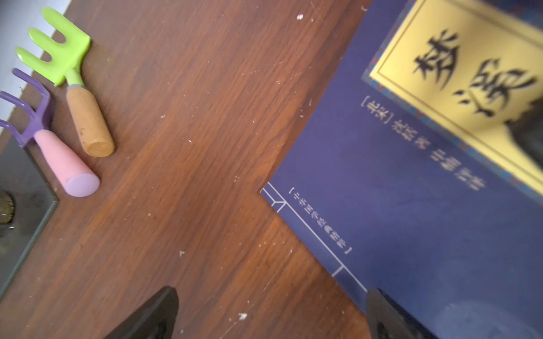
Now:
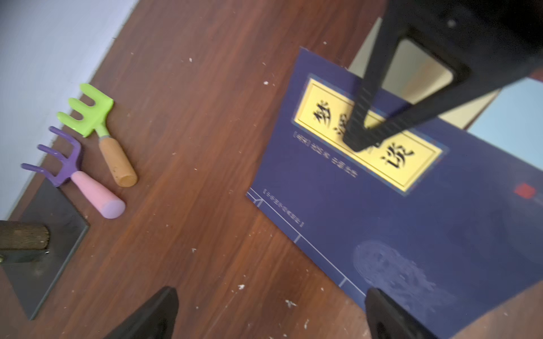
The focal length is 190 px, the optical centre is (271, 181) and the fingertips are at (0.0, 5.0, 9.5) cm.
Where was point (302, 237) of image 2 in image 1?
[346, 270]
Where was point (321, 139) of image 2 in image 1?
[419, 112]
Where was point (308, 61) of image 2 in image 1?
out of view
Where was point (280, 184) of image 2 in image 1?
[322, 183]
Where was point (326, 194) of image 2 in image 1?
[409, 213]
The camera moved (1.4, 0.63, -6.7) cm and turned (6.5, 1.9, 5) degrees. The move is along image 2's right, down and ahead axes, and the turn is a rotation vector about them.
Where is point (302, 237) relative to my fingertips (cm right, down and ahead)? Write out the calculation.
In image 1: (346, 270)
Lens distortion: small
Without the rotation = (346, 270) rotated by (-6.5, -1.9, -5) degrees = (352, 289)
Shift in y = 289 − 237 = 52 px
Pixels from centre = 289 − 181 = 108 px
Depth = (focal length × move down − pixels from centre × move ahead) ÷ shift = (190 × 0.63 − 108 × (-6.7)) ÷ 52 = (119.7 − (-723.6)) ÷ 52 = 843.3 ÷ 52 = 16.2 cm
Right of the camera ≈ 2.6 cm
Down from the camera ≈ 4.5 cm
From the fingertips = (right, down, depth) − fingertips = (2.6, 4.5, 16.2) − (0.0, 5.0, 9.5) = (2.6, -0.5, 6.7) cm
Between the fingers? no
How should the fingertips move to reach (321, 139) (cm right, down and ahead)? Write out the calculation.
In image 1: (419, 112)
Lens distortion: small
Without the rotation = (419, 112) rotated by (-6.5, -1.9, -5) degrees = (399, 125)
Shift in x = 399 − 321 = 78 px
Pixels from centre = 399 − 271 = 128 px
Depth = (focal length × move right − pixels from centre × move ahead) ÷ shift = (190 × 1.4 − 128 × (-6.7)) ÷ 78 = (266 − (-857.6)) ÷ 78 = 1123.6 ÷ 78 = 14.4 cm
Right of the camera ≈ 3.8 cm
Down from the camera ≈ -3.0 cm
From the fingertips = (right, down, depth) − fingertips = (3.8, -3.0, 14.4) − (0.0, 5.0, 9.5) = (3.8, -8.0, 4.9) cm
Between the fingers? no
